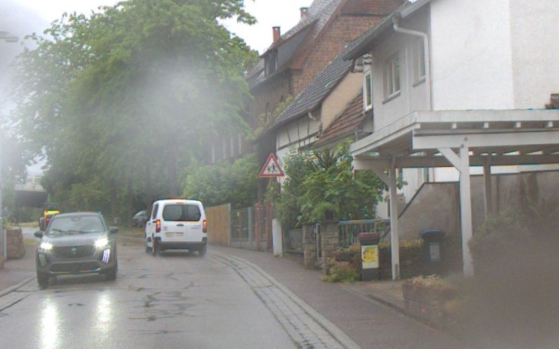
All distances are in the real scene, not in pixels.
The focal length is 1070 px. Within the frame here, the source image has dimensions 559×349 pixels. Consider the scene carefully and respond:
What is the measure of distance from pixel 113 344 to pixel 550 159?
12206 mm

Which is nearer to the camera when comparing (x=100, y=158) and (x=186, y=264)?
(x=186, y=264)

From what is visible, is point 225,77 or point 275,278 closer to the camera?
point 275,278

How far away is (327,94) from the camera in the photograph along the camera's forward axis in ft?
131

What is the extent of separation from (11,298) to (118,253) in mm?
4798

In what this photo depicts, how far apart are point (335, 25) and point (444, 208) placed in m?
49.6

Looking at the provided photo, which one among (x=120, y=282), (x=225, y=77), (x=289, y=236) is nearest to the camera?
(x=120, y=282)

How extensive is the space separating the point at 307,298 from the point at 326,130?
2187cm

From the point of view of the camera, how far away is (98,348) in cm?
1188

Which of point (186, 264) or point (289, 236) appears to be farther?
point (289, 236)

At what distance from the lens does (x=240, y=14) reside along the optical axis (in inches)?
2467

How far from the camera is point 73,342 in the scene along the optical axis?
1276 centimetres

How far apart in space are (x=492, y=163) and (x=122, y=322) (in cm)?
946

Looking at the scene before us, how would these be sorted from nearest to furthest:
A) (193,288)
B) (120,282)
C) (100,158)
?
(193,288) → (120,282) → (100,158)

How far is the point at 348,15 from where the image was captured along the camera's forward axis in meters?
71.5

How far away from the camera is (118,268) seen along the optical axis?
24.8m

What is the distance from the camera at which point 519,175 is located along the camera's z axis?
896 inches

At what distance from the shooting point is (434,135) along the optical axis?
15830mm

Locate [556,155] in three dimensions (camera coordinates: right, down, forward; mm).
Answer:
(5572, -351, 21698)

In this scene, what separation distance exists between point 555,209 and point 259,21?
138 feet

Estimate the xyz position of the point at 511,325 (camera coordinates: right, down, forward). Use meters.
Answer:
(2.26, 1.40, 10.45)

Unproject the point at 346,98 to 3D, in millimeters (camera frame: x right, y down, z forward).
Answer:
(2476, -2696, 39921)

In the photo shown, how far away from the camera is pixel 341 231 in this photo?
88.6ft
